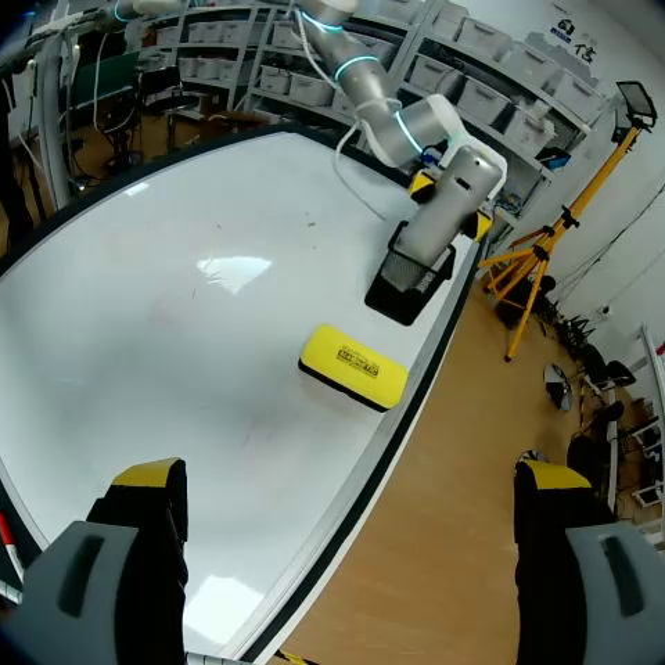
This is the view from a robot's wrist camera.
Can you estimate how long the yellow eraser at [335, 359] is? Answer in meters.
0.110 m

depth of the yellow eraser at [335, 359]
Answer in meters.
0.291 m

